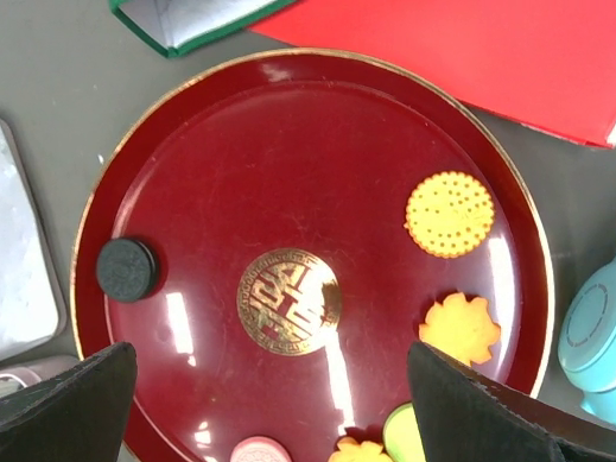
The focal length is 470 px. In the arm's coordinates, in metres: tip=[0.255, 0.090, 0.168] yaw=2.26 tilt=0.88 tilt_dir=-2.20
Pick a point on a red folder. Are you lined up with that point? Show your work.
Red folder: at (569, 68)
Going straight down, the gripper lands at: (342, 315)
Error right in the picture ≈ 0.117 m
Error up in the picture ≈ 0.130 m
Picture right, in the arm's axes = (cos(yaw), sin(yaw)) = (cos(2.26), sin(2.26)) = (-0.636, 0.772)
Picture up, in the arm's axes = (-sin(yaw), cos(yaw)) = (-0.772, -0.636)
Move = error right × picture right + error up × picture up = 0.117 × (-0.636, 0.772) + 0.130 × (-0.772, -0.636) = (-0.175, 0.008) m
Goal = tip + move = (0.255, 0.090) + (-0.175, 0.008) = (0.080, 0.098) m
Length of the move = √((-0.175)² + 0.008²) = 0.175 m
Lined up (within 0.02 m)? 0.175 ≥ 0.02, so no
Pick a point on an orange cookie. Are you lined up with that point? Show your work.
Orange cookie: at (457, 327)
Going straight down, the gripper lands at: (342, 315)
Error right in the picture ≈ 0.068 m
Error up in the picture ≈ -0.004 m
Picture right, in the arm's axes = (cos(yaw), sin(yaw)) = (cos(2.26), sin(2.26)) = (-0.636, 0.772)
Picture up, in the arm's axes = (-sin(yaw), cos(yaw)) = (-0.772, -0.636)
Move = error right × picture right + error up × picture up = 0.068 × (-0.636, 0.772) + (-0.004) × (-0.772, -0.636) = (-0.040, 0.055) m
Goal = tip + move = (0.255, 0.090) + (-0.040, 0.055) = (0.215, 0.145) m
Length of the move = √((-0.040)² + 0.055²) = 0.068 m
Lined up (within 0.02 m)? 0.068 ≥ 0.02, so no
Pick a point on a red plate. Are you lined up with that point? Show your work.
Red plate: at (280, 163)
Going straight down, the gripper lands at: (342, 315)
Error right in the picture ≈ -0.040 m
Error up in the picture ≈ 0.096 m
Picture right, in the arm's axes = (cos(yaw), sin(yaw)) = (cos(2.26), sin(2.26)) = (-0.636, 0.772)
Picture up, in the arm's axes = (-sin(yaw), cos(yaw)) = (-0.772, -0.636)
Move = error right × picture right + error up × picture up = -0.040 × (-0.636, 0.772) + 0.096 × (-0.772, -0.636) = (-0.049, -0.092) m
Goal = tip + move = (0.255, 0.090) + (-0.049, -0.092) = (0.206, -0.002) m
Length of the move = √((-0.049)² + (-0.092)²) = 0.104 m
Lined up (within 0.02 m)? 0.104 ≥ 0.02, so no
